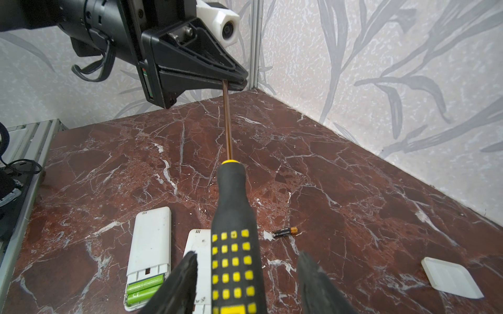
### from the fingertips, is the black battery under 30 cm away
Answer yes or no.
yes

